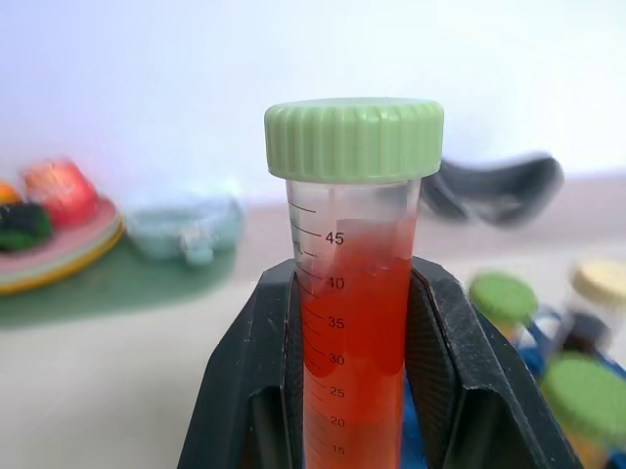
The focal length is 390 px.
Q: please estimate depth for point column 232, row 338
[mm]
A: 66
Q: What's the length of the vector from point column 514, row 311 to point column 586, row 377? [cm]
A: 4.4
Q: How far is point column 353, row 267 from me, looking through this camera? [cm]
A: 7.4
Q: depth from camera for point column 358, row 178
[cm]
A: 6.4
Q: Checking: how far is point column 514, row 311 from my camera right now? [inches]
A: 7.7
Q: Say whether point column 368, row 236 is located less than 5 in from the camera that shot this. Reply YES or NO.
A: YES
